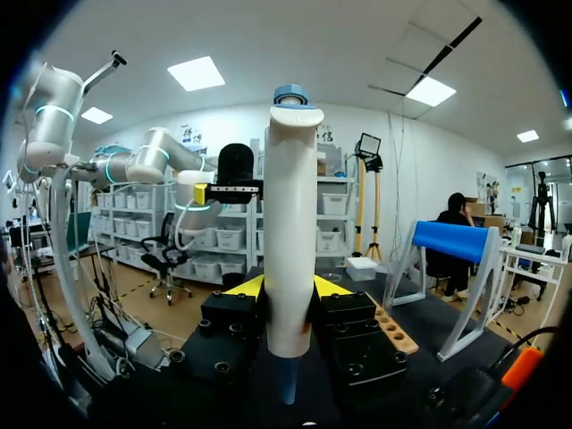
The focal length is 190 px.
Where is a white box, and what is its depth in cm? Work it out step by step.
Location: (334, 201)
Edge pixels: (323, 204), (346, 204)
Span in pixels = 346 - 323 = 23 px
Physical span ≈ 25.4 cm
Distance = focal length · physical span / span in pixels = 190 · 25.4 / 23 = 209.8 cm
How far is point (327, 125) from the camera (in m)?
2.544
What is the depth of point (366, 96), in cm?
221.5
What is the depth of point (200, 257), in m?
2.196
